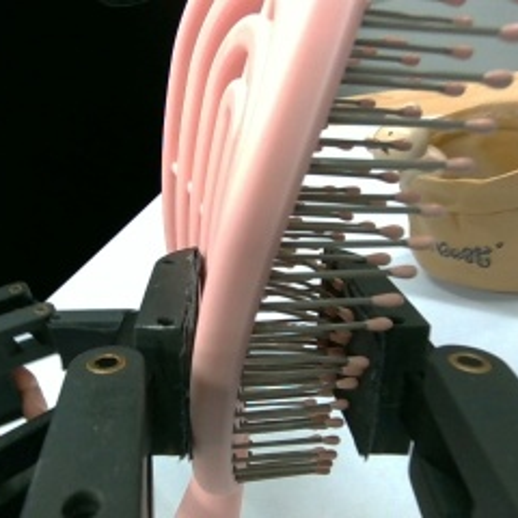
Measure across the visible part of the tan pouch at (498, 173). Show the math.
Real size ~ 9.6 cm
Edge pixels: (498, 102), (498, 290)
Size in the image = 290 - 102 = 188 px
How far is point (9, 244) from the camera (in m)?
1.185
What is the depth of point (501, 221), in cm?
21.2
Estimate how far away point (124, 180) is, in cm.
139.6
